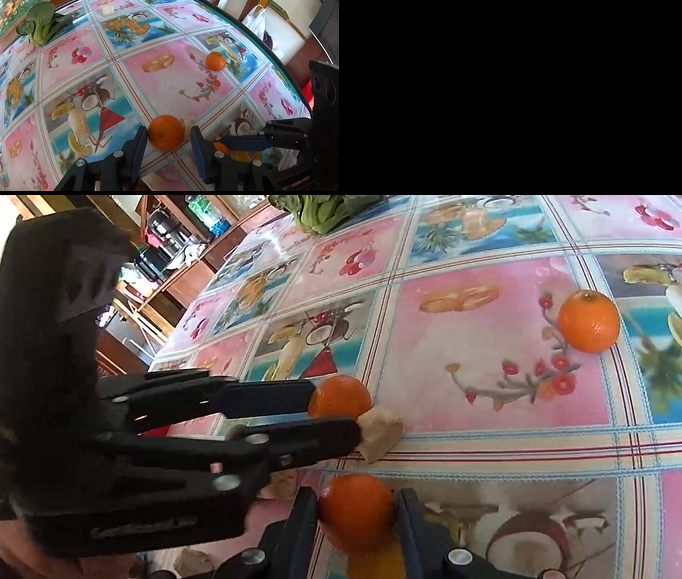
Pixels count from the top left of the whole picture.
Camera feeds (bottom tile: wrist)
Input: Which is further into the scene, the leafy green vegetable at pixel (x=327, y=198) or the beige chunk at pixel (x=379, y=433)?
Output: leafy green vegetable
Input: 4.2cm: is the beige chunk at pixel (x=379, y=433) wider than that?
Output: No
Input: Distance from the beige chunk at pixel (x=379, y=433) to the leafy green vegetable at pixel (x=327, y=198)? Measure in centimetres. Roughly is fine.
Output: 35
